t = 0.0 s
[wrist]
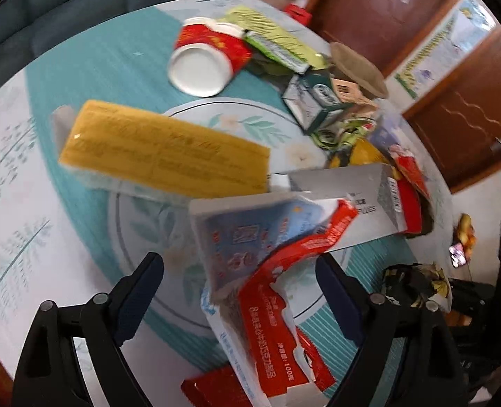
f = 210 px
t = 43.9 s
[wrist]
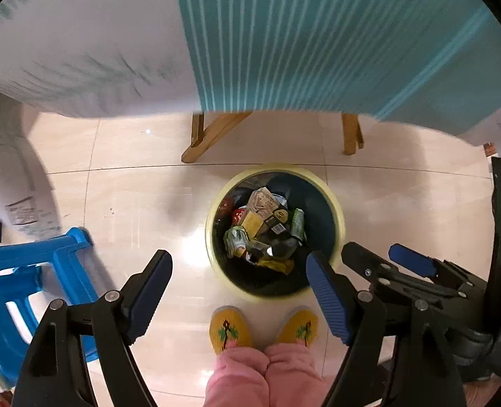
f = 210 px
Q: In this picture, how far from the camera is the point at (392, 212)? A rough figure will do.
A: 58 centimetres
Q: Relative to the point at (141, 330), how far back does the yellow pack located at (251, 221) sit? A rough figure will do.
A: 39 centimetres
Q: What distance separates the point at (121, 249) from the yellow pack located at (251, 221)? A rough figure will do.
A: 37 centimetres
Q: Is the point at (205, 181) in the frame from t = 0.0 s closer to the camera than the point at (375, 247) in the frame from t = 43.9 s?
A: yes
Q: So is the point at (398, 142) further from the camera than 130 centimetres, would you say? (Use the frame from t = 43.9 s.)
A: no
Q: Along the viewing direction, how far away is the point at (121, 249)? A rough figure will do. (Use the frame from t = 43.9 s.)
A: 50 centimetres
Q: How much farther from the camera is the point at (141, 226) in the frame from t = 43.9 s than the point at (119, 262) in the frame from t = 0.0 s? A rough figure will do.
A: 38 centimetres
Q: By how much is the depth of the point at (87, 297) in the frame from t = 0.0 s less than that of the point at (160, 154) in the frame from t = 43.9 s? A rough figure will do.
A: 43 centimetres
